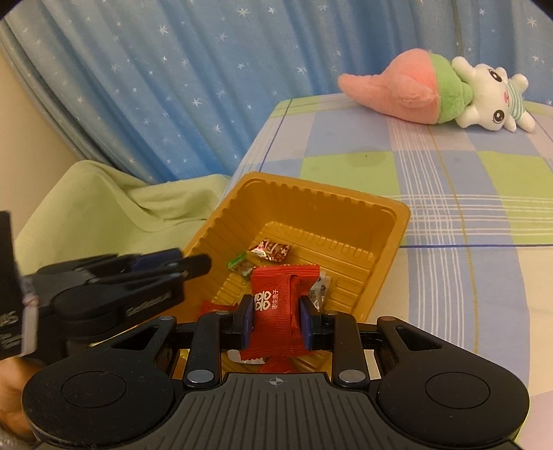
Depth to the point at <338, 286>, please. No need to be exact.
approx. 11in

Depth to the point at <172, 146>, please. No need to be exact.
approx. 37in

Depth to the point at <121, 194>, please. No need to be exact.
approx. 38in

Depth to the point at <227, 99>, please. No need to be exact.
approx. 28in

Depth to the point at <440, 186>, please. No need to be exact.
approx. 12in

Depth to the point at <154, 181>, please. No need to be exact.
approx. 42in

What depth does the camera see the point at <152, 47> at? No need to be exact.
approx. 21in

